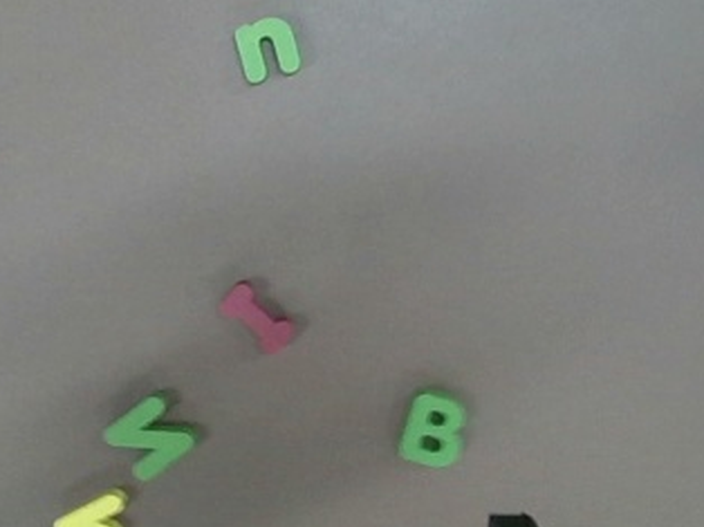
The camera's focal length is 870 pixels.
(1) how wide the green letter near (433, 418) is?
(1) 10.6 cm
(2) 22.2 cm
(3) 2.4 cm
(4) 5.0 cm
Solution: 3
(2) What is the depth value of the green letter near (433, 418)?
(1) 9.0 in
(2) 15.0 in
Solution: 2
